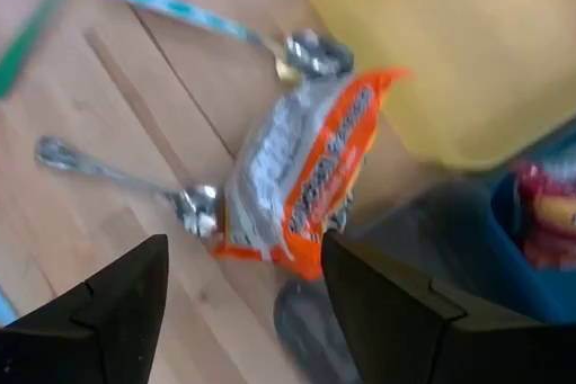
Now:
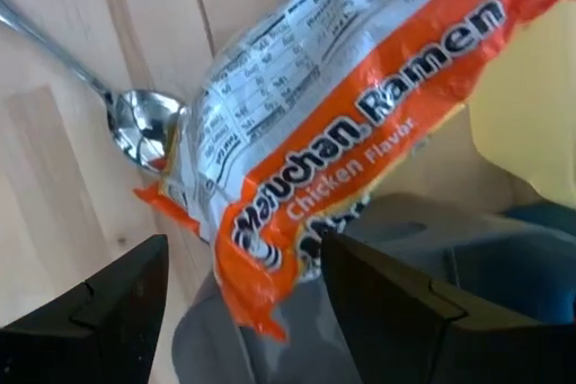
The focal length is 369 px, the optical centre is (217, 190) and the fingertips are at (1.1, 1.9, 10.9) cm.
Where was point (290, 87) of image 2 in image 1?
[289, 152]
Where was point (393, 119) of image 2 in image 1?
[346, 149]
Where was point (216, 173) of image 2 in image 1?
[270, 206]
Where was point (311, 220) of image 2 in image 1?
[327, 215]
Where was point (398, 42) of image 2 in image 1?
[333, 114]
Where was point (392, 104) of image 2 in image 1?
[343, 142]
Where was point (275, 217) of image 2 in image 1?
[307, 221]
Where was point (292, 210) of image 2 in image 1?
[315, 214]
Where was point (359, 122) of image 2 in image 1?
[330, 156]
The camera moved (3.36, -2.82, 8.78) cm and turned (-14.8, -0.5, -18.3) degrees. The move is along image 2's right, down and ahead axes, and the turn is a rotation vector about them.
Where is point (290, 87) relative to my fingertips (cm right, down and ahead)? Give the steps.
Same point in image 1: (289, 152)
Lens distortion: small
Without the rotation = (289, 152) rotated by (14.8, 0.5, 18.3) degrees = (321, 80)
Disparity in x = 321 - 290 = 31 px
Pixels from centre = 321 - 217 = 104 px
Depth = (focal length × move right - pixels from centre × move ahead) / disparity = (369 × 3.36 - 104 × 8.78) / 31 = (1239.84 - 913.12) / 31 = 326.72 / 31 = 10.5 cm
Right of the camera = (x - centre x) × depth / focal length = (290 - 217) × 10.5 / 369 = 2.1 cm
Down from the camera = (y - centre y) × depth / focal length = (87 - 190) × 10.5 / 369 = -2.9 cm
Offset = (right, down, depth) - fingertips = (2.1, -2.9, 10.5) - (1.1, 1.9, 10.9) = (1.0, -4.8, -0.4) cm
Between the fingers? no
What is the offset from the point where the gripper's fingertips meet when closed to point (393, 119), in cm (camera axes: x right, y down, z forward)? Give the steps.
Same point in image 1: (346, 149)
Lens distortion: small
Without the rotation = (346, 149) rotated by (14.8, 0.5, 18.3) degrees = (378, 96)
Disparity in y = 96 - 119 = -23 px
Pixels from centre = 96 - 190 = -94 px
Depth = (focal length × move down - pixels from centre × move ahead) / disparity = (369 × (-2.82) - (-94) × 8.78) / (-23) = (-1040.58 - (-825.32)) / (-23) = -215.26 / (-23) = 9.4 cm
Right of the camera = (x - centre x) × depth / focal length = (393 - 217) × 9.4 / 369 = 4.5 cm
Down from the camera = (y - centre y) × depth / focal length = (119 - 190) × 9.4 / 369 = -1.8 cm
Offset = (right, down, depth) - fingertips = (4.5, -1.8, 9.4) - (1.1, 1.9, 10.9) = (3.4, -3.7, -1.5) cm
Between the fingers? no
